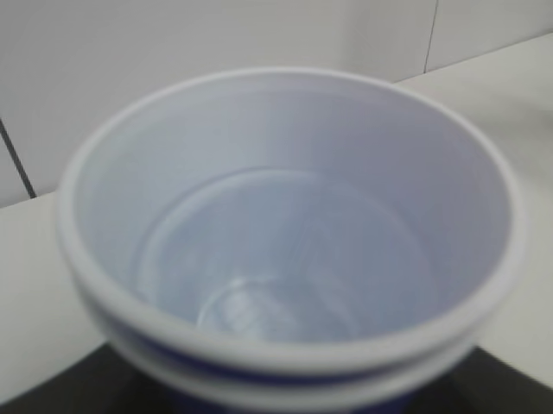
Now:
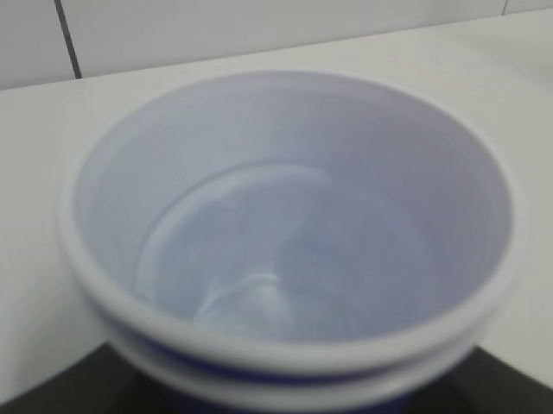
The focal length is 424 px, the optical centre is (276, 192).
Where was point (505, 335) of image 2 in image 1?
out of view
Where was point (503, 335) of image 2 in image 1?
out of view
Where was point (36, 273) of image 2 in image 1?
out of view
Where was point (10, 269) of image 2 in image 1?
out of view
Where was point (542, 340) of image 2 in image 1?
out of view
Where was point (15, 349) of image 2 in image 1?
out of view
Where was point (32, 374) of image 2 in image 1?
out of view
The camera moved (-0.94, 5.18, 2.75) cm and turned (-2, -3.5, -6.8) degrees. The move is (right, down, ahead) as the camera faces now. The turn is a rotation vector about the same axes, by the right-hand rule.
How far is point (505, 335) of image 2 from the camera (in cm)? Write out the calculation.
Same point in image 1: out of view, so can't triangulate
Estimated depth ≈ 12.4 cm
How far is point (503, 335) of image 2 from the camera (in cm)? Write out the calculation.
Same point in image 1: out of view, so can't triangulate
Estimated depth ≈ 12.4 cm
